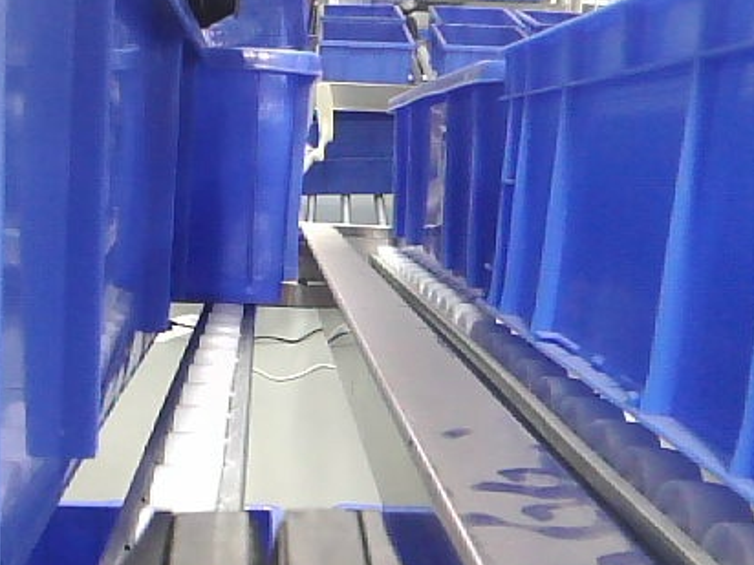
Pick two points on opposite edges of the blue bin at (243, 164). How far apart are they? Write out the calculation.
True span ≈ 17.9 cm
Endpoints: (228, 301), (257, 50)
Span in pixels = sqrt((257 - 228)^2 + (301 - 50)^2) = 253 px
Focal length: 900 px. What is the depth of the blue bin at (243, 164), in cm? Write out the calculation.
Depth = focal length * true span / span in pixels = 900 * 17.9 / 253 = 63.7 cm
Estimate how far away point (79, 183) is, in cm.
26.0
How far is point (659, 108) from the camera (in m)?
0.359
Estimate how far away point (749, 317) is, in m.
0.289
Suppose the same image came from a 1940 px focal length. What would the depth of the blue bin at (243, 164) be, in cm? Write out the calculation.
Depth = focal length * true span / span in pixels = 1940 * 17.9 / 253 = 137.3 cm
